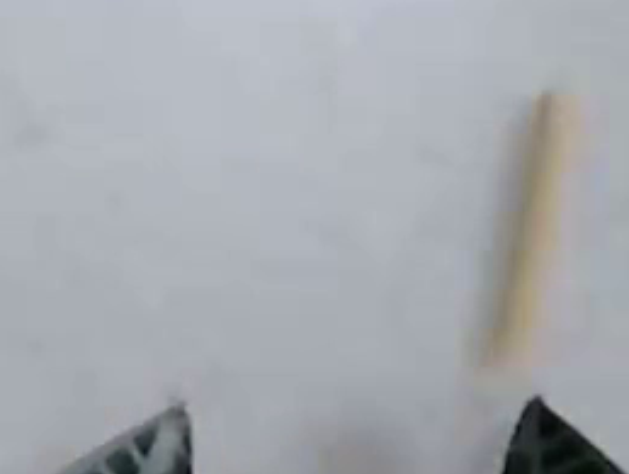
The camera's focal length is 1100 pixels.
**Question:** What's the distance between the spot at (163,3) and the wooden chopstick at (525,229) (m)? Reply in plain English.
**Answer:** The wooden chopstick at (525,229) lies at a distance from the spot at (163,3) of about 0.061 m.

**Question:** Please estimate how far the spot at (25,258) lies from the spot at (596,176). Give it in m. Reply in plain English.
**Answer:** The segment joining the spot at (25,258) and the spot at (596,176) has a length of 0.084 m.

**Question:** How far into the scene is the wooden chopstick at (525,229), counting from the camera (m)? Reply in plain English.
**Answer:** The camera is separated from the wooden chopstick at (525,229) by 0.162 m.

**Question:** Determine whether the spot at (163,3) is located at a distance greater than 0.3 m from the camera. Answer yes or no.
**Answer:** No

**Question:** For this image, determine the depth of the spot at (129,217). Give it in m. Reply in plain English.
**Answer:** From where the picture was taken, the spot at (129,217) is about 0.162 m away.

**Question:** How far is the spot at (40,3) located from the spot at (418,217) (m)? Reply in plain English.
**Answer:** The spot at (418,217) lies at a distance from the spot at (40,3) of about 0.063 m.

